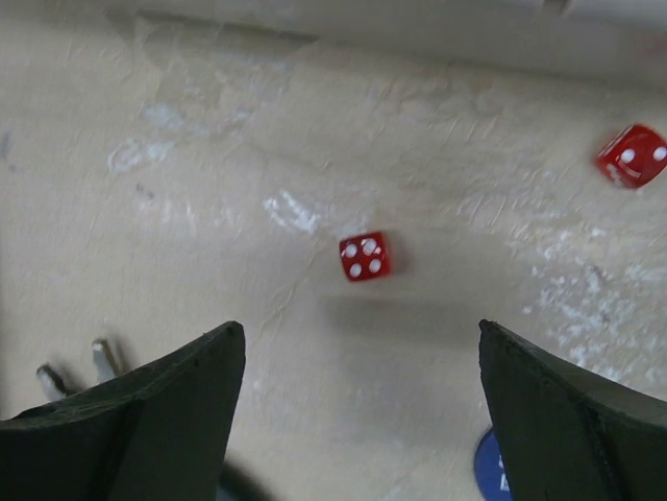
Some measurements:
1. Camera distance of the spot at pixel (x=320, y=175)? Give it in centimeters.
It's roughly 18.9 cm from the lens.
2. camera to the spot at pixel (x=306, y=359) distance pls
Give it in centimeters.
Approximately 19.6 cm.
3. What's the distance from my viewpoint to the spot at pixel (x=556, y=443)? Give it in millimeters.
Maybe 85 mm.
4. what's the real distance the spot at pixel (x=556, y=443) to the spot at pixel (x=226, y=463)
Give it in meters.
My estimate is 0.164 m.
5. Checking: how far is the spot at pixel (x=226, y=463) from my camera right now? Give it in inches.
8.1 in, roughly.
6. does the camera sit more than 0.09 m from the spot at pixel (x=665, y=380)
yes
